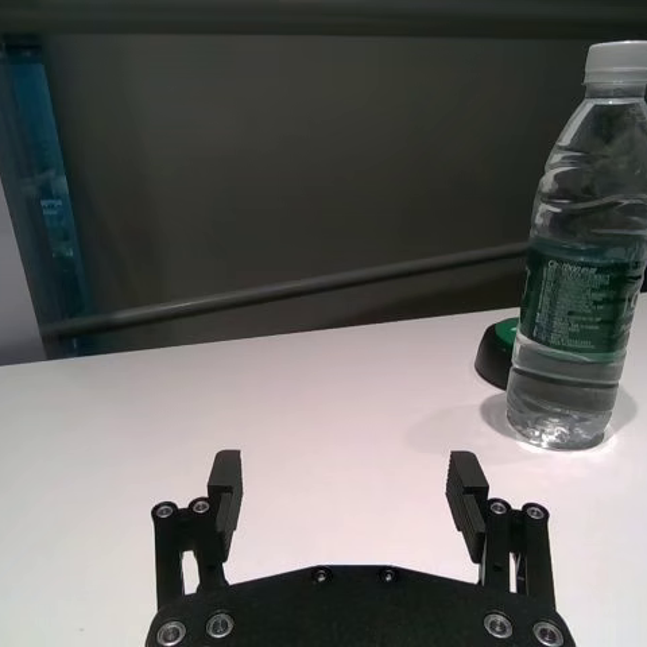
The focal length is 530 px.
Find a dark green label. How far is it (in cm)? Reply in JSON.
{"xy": [578, 302], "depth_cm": 27.7}
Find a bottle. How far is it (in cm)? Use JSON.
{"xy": [599, 188], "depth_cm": 25.8}
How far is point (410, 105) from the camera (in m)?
0.888
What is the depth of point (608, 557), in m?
0.242
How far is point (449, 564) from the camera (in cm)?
24.4
